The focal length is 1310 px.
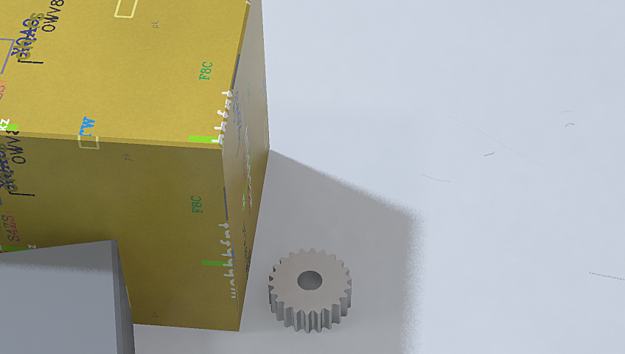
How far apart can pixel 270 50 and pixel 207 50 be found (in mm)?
110

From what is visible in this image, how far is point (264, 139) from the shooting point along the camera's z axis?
388 mm

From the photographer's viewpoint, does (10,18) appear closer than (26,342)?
No

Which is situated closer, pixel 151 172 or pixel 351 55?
pixel 151 172

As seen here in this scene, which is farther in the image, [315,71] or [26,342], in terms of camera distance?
[315,71]

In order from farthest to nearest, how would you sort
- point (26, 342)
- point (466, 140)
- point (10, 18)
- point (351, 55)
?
1. point (351, 55)
2. point (466, 140)
3. point (10, 18)
4. point (26, 342)

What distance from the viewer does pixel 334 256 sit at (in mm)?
363

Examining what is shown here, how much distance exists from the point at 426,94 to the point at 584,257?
0.08m

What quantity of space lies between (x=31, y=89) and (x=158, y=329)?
0.08m

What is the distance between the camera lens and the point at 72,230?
331 millimetres

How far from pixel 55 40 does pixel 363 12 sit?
0.476 ft

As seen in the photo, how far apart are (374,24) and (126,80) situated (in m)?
0.14

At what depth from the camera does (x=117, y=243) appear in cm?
33.3

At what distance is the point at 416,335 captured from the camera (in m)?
0.36

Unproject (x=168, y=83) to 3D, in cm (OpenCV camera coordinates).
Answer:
(-3.5, -2.2, 31.6)

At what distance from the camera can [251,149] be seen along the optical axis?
1.176ft

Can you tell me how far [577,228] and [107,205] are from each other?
0.459 ft

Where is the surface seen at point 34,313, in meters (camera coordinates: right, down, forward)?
(-0.067, 0.033, 0.314)

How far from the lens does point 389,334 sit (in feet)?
1.17

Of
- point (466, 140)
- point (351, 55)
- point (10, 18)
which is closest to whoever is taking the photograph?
point (10, 18)

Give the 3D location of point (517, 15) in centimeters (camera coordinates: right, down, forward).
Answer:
(6.9, -5.5, 44.3)

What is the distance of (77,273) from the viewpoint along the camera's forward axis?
0.32 metres

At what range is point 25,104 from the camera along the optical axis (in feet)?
1.02
